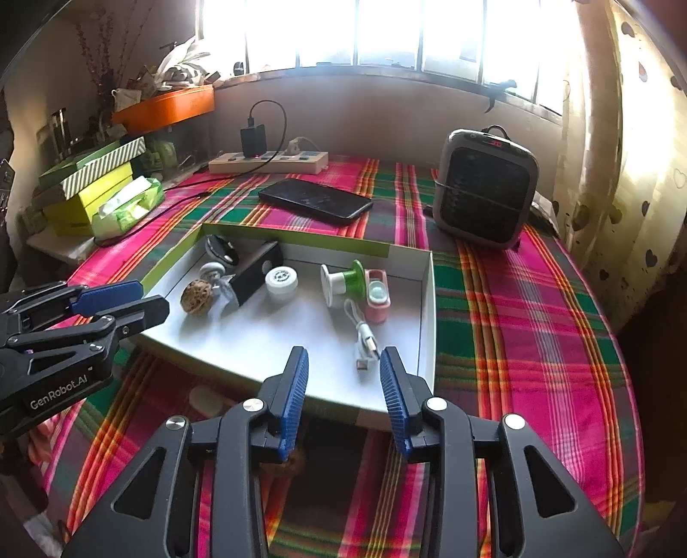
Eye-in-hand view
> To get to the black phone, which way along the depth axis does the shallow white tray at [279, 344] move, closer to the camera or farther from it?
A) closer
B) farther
B) farther
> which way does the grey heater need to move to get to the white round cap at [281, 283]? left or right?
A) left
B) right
A) left
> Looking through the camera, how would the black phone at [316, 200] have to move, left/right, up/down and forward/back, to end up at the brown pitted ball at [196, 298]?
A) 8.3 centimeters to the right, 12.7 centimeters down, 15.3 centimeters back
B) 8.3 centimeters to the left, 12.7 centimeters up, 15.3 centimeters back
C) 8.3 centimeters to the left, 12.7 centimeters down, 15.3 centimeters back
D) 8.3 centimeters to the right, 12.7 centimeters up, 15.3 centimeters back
C) 8.3 centimeters to the left, 12.7 centimeters down, 15.3 centimeters back
